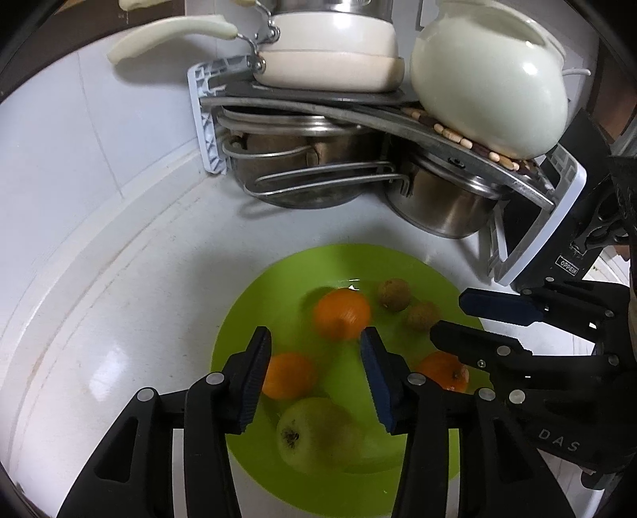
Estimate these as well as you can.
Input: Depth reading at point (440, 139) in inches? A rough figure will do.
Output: 6
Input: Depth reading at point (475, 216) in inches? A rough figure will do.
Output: 9
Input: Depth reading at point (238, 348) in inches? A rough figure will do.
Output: 7
